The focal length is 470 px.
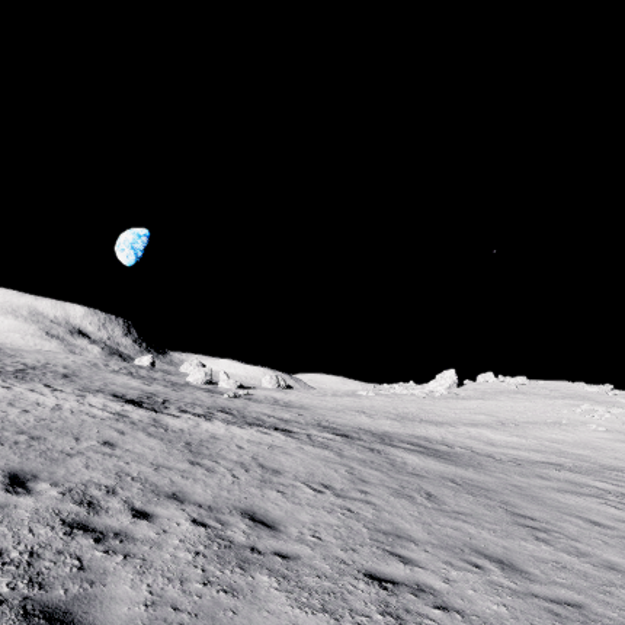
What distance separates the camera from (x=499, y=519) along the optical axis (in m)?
10.4

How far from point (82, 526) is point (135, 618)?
235 cm

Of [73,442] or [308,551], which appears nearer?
[308,551]

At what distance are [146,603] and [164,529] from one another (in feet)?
6.80

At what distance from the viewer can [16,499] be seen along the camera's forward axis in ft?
21.1

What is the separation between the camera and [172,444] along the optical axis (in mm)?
12613

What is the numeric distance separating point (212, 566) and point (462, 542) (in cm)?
507

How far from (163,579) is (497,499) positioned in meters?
10.6

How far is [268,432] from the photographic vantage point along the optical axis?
18557mm

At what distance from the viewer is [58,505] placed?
6.50 m

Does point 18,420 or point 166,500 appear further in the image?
point 18,420

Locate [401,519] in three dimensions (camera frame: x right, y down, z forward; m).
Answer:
(1.82, 4.29, 9.10)

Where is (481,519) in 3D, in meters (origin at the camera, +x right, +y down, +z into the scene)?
(3.83, 4.77, 10.14)

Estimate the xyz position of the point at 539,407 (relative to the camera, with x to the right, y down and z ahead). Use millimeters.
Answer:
(21415, 9357, 43519)

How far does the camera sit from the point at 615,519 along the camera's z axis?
12.4 meters

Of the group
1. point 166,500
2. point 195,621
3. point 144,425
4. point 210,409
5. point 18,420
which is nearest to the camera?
point 195,621

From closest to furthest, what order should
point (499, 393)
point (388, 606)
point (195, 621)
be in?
point (195, 621) < point (388, 606) < point (499, 393)

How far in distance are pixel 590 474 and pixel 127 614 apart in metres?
22.3

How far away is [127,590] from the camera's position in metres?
4.47

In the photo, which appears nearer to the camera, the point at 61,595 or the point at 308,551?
the point at 61,595

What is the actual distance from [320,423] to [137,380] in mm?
23524

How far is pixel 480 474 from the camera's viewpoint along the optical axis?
16.5 metres

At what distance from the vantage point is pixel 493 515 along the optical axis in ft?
35.1
